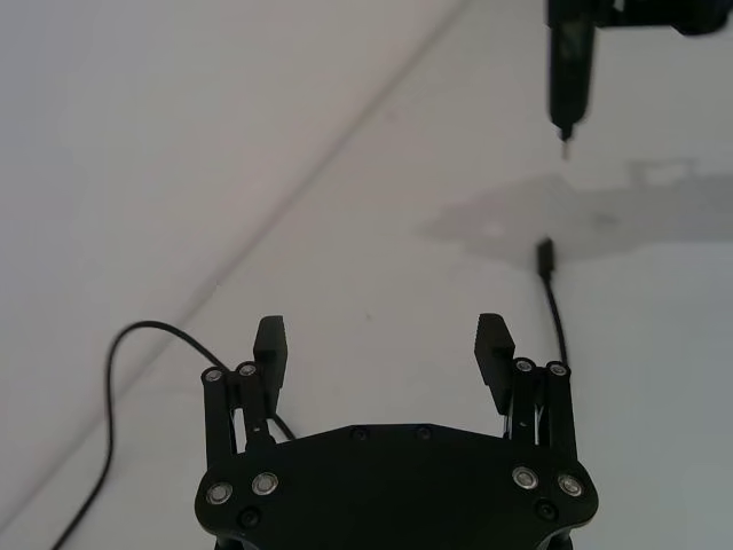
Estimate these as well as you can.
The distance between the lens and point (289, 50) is 46.5 centimeters.
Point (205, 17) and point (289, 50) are 9.8 centimeters apart.
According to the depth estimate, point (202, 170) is 42.7 centimeters from the camera.
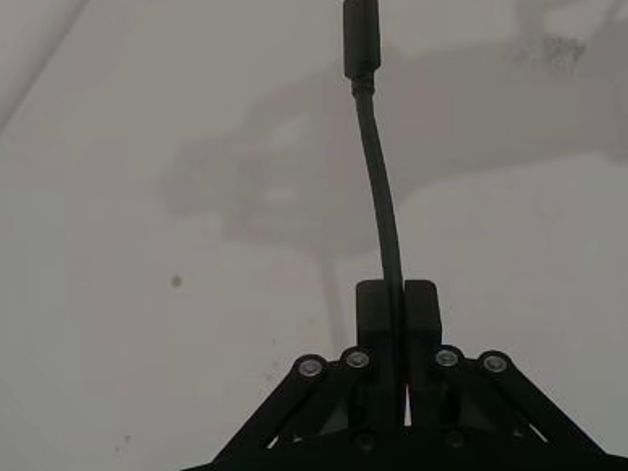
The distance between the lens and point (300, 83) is 29.6 centimeters.
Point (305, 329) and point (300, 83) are 12.0 centimeters apart.
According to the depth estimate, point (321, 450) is 10.9 centimeters from the camera.
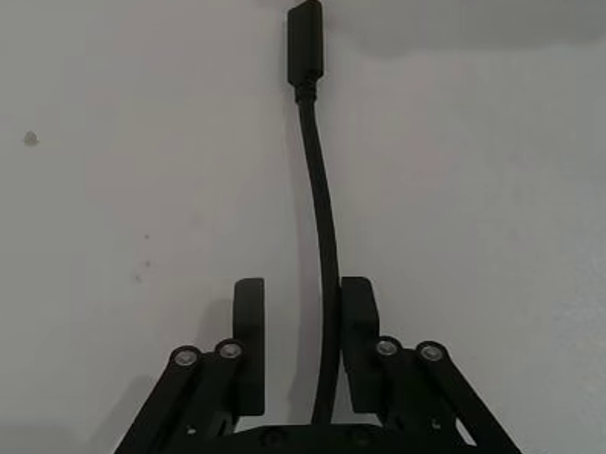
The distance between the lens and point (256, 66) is 20.2 centimeters.
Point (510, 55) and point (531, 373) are 10.0 centimeters apart.
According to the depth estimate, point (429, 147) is 18.6 centimeters from the camera.
